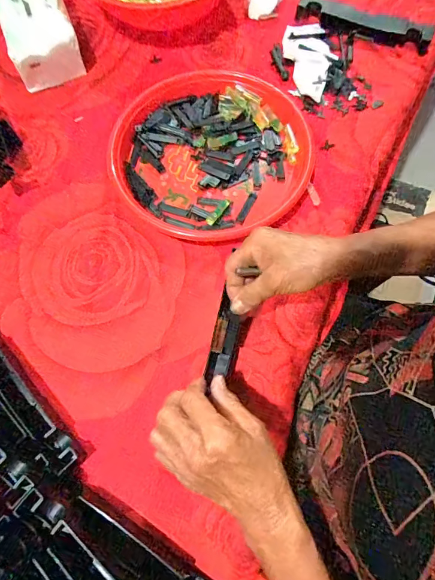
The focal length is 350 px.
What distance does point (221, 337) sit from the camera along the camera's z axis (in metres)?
0.391

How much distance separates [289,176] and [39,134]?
0.353m

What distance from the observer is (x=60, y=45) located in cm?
48.7

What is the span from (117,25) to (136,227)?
1.159ft

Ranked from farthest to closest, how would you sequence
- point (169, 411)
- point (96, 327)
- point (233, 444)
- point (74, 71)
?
point (74, 71), point (96, 327), point (169, 411), point (233, 444)

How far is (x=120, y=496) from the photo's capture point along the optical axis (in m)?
0.334

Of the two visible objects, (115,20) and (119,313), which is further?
(115,20)

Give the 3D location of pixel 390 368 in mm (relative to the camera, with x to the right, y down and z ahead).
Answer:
(141, 64, 294)

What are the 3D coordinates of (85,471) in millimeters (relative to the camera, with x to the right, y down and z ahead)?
(-129, 178, 338)

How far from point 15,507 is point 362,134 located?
56.8cm

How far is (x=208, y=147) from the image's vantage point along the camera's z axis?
1.560ft

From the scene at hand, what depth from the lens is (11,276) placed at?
414 mm

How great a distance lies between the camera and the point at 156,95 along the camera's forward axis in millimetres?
487

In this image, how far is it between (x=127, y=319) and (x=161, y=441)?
0.518 feet

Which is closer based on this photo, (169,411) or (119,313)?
(169,411)

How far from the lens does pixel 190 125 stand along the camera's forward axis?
487mm

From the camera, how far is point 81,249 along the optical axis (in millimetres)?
432

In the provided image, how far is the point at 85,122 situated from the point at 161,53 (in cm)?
16.1

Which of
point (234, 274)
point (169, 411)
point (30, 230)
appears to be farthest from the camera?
point (30, 230)

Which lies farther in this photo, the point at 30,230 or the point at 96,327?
the point at 30,230

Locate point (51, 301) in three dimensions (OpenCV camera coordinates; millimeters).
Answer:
(-192, 14, 403)

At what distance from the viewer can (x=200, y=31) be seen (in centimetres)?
55.3

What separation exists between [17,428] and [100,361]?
0.098 meters
